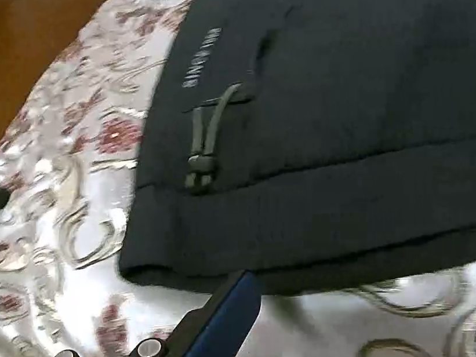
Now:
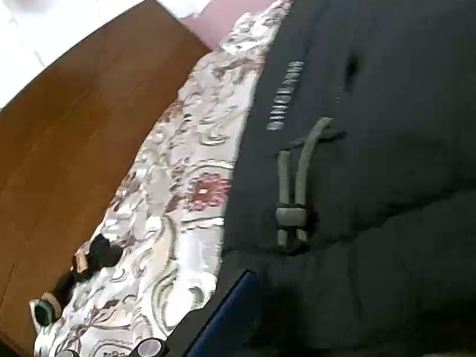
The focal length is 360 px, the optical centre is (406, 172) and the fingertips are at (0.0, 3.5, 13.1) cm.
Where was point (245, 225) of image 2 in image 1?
[160, 167]
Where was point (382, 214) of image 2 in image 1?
[278, 170]
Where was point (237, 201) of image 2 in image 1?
[151, 146]
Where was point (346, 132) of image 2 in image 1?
[253, 98]
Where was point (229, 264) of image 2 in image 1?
[142, 200]
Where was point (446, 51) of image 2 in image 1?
[350, 47]
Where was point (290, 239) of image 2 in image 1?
[196, 182]
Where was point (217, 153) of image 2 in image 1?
[129, 100]
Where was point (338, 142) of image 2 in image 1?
[245, 106]
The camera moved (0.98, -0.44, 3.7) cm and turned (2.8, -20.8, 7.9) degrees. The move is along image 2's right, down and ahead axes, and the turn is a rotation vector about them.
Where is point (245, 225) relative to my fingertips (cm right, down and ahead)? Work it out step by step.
Same point in image 1: (160, 167)
Lens distortion: too large to triangulate
Depth ≈ 14.7 cm
Right of the camera ≈ -7.2 cm
Down from the camera ≈ 2.3 cm
From the fingertips = (right, down, depth) - fingertips = (-7.2, 2.3, 14.7) - (0.0, 3.5, 13.1) = (-7.2, -1.2, 1.6) cm
Between the fingers? no
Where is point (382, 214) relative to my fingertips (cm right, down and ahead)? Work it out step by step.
Same point in image 1: (278, 170)
Lens distortion: too large to triangulate
Depth ≈ 12.5 cm
Right of the camera = (x - centre x) × depth / focal length = (382 - 406) × 12.5 / 360 = -0.8 cm
Down from the camera = (y - centre y) × depth / focal length = (214 - 172) × 12.5 / 360 = 1.5 cm
From the fingertips = (right, down, depth) - fingertips = (-0.8, 1.5, 12.5) - (0.0, 3.5, 13.1) = (-0.8, -2.0, -0.6) cm
Between the fingers? no
